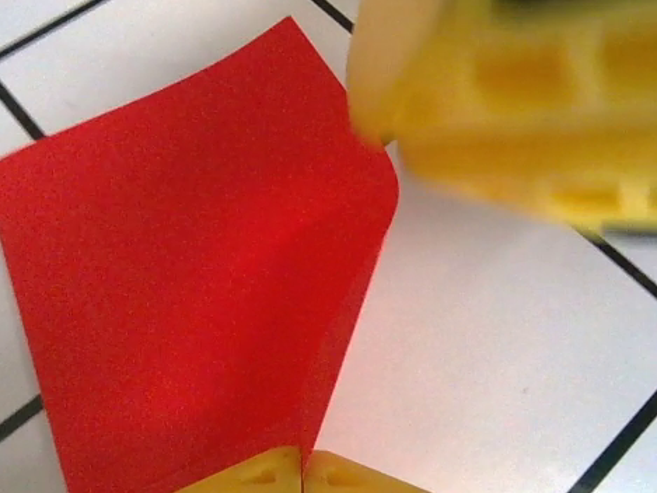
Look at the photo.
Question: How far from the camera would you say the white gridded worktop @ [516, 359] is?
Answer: 5.7 inches.

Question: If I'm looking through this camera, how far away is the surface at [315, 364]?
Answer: 5.4 inches.

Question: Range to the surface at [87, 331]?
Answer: 5.3 inches.

